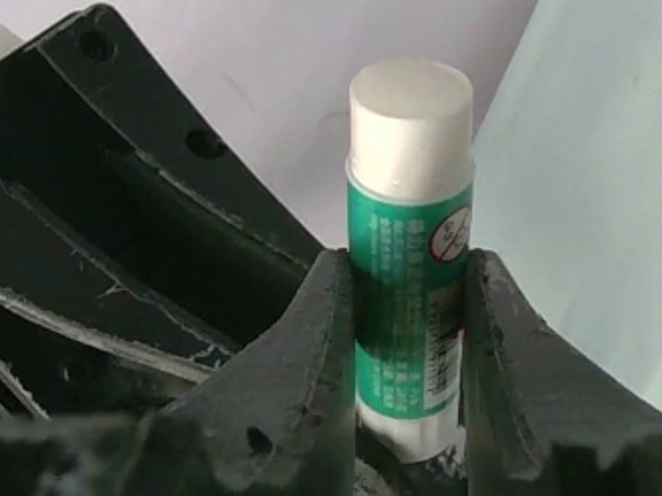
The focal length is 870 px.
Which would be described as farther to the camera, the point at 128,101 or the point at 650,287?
the point at 650,287

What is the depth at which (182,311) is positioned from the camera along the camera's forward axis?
0.173 meters

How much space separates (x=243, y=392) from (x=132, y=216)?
0.108 metres

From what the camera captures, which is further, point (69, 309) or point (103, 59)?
point (103, 59)

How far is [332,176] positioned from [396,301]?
68.9 cm

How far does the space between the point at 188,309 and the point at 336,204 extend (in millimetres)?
641

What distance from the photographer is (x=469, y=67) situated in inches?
32.26

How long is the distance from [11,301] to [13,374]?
2.1 cm

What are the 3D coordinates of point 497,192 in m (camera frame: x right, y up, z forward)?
(0.144, 0.048, 0.738)

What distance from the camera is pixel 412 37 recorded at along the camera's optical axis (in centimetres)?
78.8

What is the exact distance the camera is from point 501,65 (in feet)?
2.723

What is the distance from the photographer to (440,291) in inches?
5.11

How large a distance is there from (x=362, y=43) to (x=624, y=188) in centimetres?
28.7

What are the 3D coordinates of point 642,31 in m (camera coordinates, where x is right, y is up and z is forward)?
(0.237, 0.165, 0.630)

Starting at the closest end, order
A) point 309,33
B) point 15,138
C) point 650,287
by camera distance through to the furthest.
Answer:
point 15,138 → point 650,287 → point 309,33

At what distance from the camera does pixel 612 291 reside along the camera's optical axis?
0.591 meters

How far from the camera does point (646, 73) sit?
24.14 inches

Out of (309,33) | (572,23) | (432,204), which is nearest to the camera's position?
(432,204)

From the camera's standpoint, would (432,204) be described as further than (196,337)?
No

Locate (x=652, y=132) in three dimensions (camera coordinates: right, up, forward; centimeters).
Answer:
(22.9, 8.2, 59.3)

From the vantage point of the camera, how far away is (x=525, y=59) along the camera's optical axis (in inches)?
29.57

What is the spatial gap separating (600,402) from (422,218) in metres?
0.044

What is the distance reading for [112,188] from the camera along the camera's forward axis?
0.625ft
